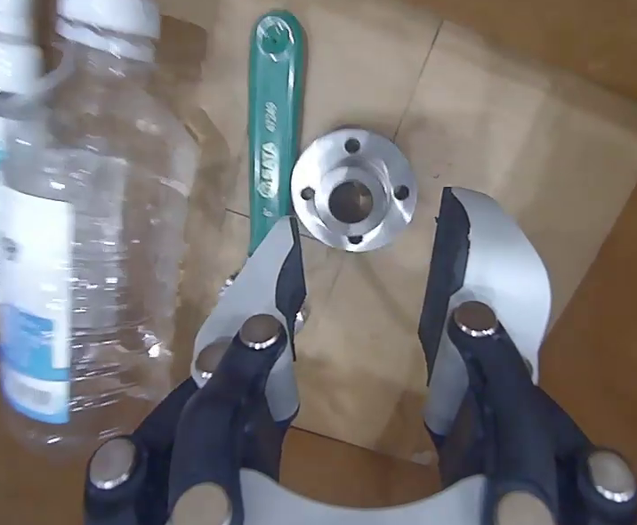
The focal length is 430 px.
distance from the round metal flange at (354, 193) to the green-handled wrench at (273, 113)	4.7 centimetres
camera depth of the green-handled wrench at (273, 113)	17.4 centimetres
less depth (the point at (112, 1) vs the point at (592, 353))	the point at (112, 1)
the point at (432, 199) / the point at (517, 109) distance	5.4 centimetres
